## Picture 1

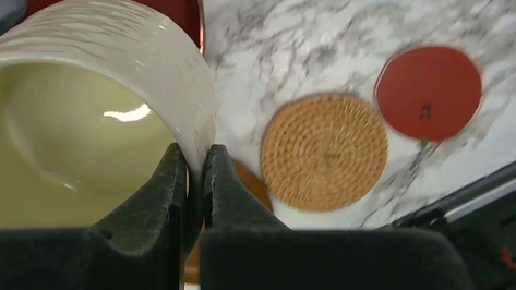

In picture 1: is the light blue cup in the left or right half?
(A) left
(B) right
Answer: (A)
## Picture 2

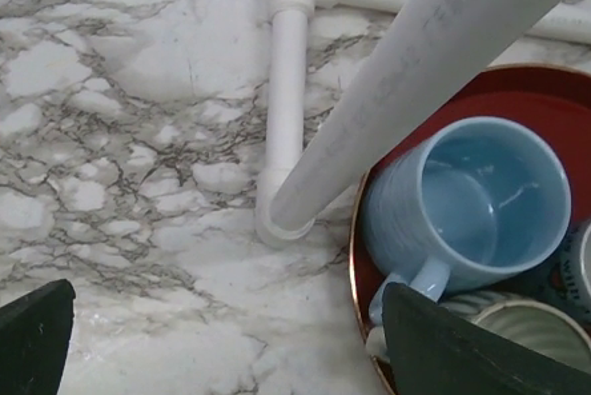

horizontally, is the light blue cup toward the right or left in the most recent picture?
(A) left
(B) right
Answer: (B)
